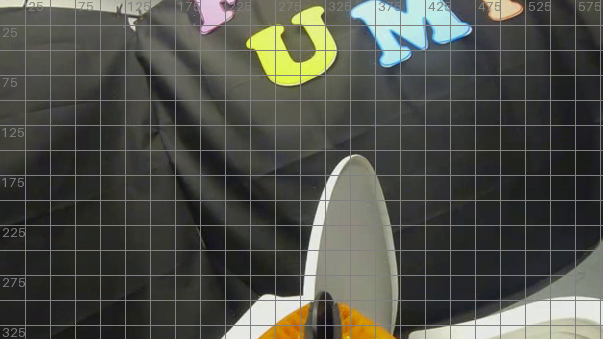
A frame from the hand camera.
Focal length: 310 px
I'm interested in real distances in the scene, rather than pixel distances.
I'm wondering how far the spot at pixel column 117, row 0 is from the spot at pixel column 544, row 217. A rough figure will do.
248 cm.
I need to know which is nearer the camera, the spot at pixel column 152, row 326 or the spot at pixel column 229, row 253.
The spot at pixel column 152, row 326.
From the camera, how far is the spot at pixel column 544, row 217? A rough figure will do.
87 cm.
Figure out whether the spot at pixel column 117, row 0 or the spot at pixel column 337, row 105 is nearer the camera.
The spot at pixel column 337, row 105.
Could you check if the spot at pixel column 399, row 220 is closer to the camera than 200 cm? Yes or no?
Yes.
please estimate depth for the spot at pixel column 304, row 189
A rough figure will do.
106 cm.
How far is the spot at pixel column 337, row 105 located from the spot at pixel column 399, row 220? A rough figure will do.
50 cm.
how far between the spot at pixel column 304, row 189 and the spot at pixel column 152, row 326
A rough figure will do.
78 cm.
